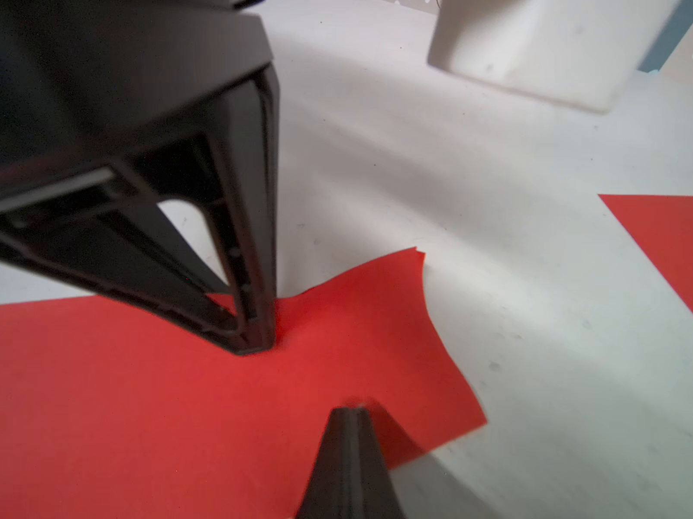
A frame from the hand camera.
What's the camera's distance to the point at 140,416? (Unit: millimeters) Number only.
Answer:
99
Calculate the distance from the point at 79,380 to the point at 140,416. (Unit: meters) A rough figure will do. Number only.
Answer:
0.03
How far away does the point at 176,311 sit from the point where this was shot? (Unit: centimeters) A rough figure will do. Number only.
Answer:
9
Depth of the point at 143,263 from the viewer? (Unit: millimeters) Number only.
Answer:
83
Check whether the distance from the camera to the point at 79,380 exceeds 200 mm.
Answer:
no
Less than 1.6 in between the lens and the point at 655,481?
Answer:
no
